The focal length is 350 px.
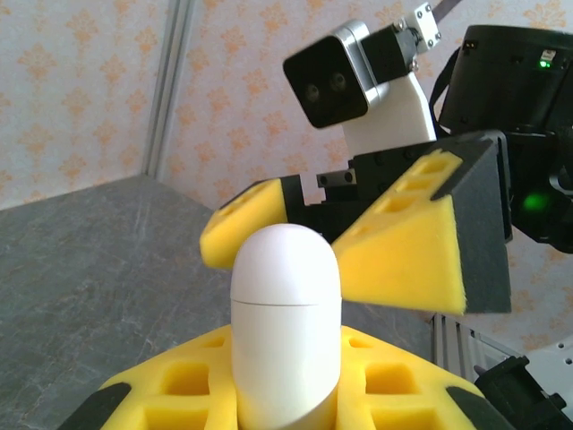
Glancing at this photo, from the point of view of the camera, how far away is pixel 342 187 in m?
0.208

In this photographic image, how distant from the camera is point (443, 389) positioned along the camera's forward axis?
0.200 feet

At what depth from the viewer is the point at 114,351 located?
405 mm

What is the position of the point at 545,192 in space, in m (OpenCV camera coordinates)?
(0.162, -0.015, 0.214)

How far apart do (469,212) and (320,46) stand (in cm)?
10.3

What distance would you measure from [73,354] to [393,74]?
42.1 cm

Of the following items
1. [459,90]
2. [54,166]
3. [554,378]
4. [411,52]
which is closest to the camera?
[411,52]

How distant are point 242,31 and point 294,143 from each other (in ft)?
0.802

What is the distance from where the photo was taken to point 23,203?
0.594 meters

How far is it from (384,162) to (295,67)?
0.064 metres

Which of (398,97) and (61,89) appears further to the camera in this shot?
(61,89)

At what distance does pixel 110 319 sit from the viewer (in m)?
0.442

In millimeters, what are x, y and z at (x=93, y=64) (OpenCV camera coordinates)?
(-335, -268, 619)

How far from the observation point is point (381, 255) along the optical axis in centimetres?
9.9

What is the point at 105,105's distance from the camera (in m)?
0.678

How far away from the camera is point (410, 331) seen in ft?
2.063

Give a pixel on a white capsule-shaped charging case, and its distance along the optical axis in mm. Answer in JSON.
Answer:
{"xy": [286, 313], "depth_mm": 58}

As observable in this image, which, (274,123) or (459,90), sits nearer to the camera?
(459,90)
